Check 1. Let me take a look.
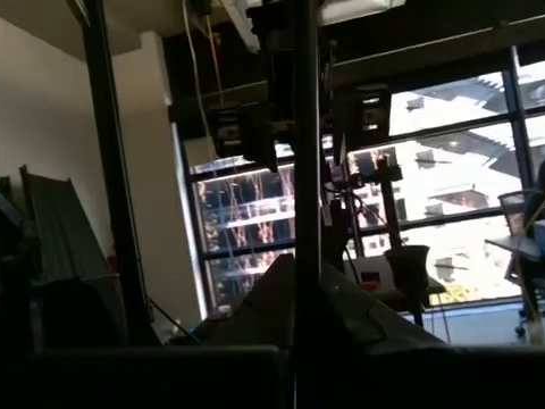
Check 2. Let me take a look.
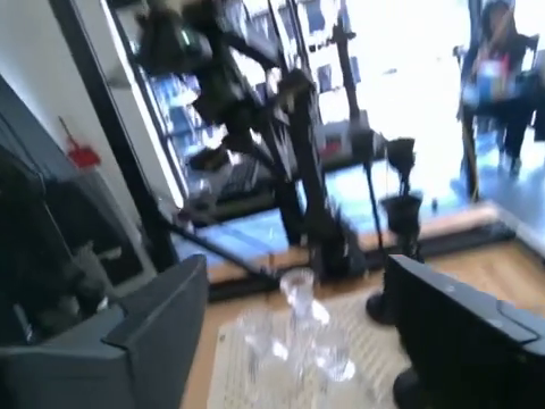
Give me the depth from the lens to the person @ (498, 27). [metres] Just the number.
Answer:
2.36
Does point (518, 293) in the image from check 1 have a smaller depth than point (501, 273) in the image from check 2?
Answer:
no
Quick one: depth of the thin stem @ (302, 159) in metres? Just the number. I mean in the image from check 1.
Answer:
0.09
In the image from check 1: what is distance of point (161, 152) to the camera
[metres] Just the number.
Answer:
3.67
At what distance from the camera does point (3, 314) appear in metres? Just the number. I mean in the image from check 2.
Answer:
2.34
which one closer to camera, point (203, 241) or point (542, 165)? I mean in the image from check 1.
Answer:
point (542, 165)
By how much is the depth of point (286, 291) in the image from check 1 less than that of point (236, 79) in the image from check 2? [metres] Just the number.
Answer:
0.34
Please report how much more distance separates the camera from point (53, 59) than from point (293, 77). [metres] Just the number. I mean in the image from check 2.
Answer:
2.87
